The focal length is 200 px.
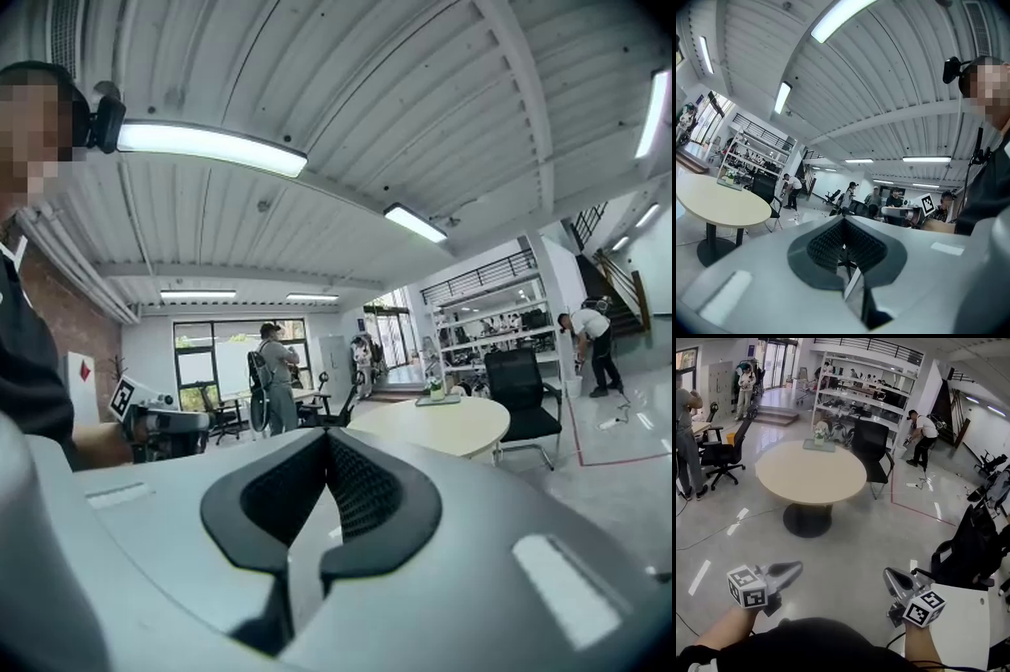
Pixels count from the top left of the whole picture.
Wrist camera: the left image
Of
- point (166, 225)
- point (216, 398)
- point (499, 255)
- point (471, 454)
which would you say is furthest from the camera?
point (499, 255)

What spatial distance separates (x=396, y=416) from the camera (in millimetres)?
1319

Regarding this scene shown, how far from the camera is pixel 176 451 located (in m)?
0.23

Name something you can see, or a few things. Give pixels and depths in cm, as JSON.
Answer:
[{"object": "table", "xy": [442, 426], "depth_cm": 99.8}, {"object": "flower", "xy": [435, 387], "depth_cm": 144.9}]

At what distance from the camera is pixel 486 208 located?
224.0 centimetres

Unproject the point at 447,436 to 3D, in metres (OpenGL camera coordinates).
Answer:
(0.562, -0.499, -0.863)

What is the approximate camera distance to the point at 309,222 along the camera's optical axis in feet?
7.42

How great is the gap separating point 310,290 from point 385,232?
2385 millimetres

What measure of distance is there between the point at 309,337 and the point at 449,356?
348.4 centimetres

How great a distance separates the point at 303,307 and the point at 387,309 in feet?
8.54

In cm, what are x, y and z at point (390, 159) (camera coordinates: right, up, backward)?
(52.7, 163.9, -145.3)

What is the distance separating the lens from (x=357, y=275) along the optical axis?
13.961ft

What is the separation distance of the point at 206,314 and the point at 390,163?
470.7 centimetres

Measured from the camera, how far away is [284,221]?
213.7 centimetres

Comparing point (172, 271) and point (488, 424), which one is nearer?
point (488, 424)

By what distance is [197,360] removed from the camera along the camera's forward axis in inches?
163.31

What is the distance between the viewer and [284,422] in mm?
2168

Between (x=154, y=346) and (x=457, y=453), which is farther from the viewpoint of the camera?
(x=154, y=346)
